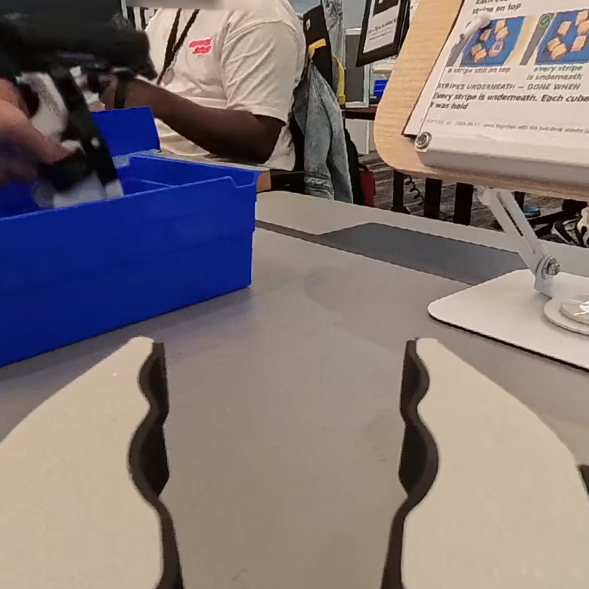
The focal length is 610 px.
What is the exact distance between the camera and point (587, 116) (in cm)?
36.4

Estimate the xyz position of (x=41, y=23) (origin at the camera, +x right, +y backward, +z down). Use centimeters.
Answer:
(-19.5, -50.7, -20.2)

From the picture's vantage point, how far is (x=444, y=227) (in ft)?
2.524

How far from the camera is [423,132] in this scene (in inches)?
16.79

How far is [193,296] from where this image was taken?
0.529 metres

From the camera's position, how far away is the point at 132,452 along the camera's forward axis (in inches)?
3.52

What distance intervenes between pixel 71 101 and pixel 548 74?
13.89 inches

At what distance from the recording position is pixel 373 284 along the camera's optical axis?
0.575m

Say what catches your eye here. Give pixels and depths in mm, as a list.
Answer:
- grey table [349, 307]: 519 mm

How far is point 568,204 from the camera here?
297.9 cm

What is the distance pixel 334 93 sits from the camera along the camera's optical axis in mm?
1587

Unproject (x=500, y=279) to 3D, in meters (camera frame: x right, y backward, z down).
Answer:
(0.188, -0.564, -0.008)
